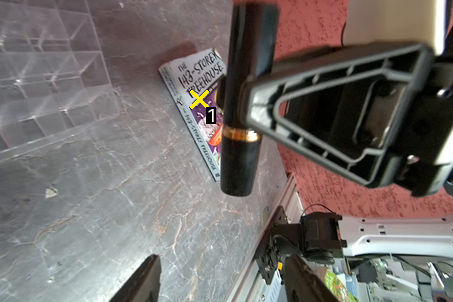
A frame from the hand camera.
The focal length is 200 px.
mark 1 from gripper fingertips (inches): 10.4
